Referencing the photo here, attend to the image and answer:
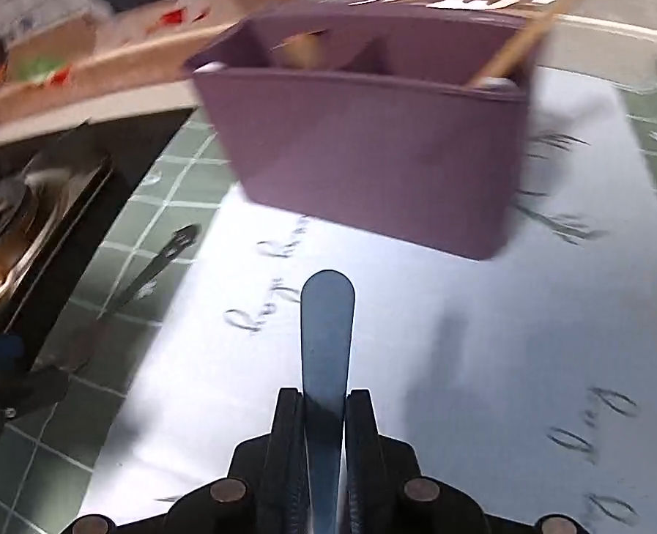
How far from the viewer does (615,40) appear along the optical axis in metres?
0.31

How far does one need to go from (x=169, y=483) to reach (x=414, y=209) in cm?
18.7

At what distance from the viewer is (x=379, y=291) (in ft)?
0.79

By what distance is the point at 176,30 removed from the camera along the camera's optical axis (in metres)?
0.44

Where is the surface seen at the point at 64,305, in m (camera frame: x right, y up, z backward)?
(-0.185, -0.025, -0.277)

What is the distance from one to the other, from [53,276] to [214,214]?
0.14m

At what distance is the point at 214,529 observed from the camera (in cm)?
6.6

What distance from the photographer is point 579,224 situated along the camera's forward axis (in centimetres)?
24.1

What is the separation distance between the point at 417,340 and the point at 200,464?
0.12 m

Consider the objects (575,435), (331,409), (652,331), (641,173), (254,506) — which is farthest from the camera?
(641,173)

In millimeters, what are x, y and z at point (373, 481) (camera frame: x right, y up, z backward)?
(9, -43, -83)

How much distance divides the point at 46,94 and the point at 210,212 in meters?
0.46

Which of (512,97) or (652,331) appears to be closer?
(512,97)

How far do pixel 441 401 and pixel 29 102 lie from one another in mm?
702

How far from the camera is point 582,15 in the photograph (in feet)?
1.02

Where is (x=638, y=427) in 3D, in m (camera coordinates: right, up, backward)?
(0.144, -0.072, -0.162)

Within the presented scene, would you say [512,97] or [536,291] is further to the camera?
[536,291]

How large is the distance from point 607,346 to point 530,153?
0.506ft

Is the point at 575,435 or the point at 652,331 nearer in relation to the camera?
the point at 575,435

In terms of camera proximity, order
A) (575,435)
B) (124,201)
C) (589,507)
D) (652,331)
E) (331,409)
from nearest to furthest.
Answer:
1. (331,409)
2. (589,507)
3. (575,435)
4. (652,331)
5. (124,201)

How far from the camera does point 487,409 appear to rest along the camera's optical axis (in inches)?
7.36

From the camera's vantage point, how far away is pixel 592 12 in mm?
305

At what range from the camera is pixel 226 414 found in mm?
210
